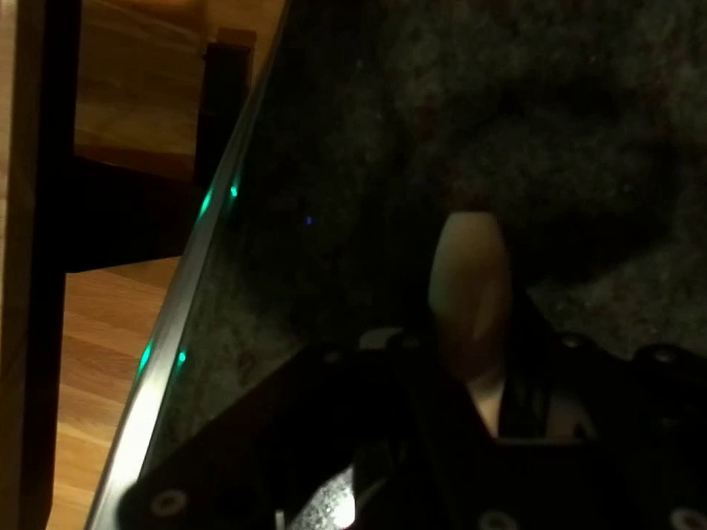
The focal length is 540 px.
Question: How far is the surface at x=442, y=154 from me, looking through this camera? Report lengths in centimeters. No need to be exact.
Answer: Close to 18cm.

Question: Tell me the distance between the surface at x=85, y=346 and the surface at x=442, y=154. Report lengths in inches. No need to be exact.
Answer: My estimate is 45in.

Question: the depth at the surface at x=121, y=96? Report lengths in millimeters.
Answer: I'd say 1051mm.

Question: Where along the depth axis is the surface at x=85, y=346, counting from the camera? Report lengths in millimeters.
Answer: Maybe 1124mm.

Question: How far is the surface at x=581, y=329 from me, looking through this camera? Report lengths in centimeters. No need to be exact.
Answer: Around 18cm.

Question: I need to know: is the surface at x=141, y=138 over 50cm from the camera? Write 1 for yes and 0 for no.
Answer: 1

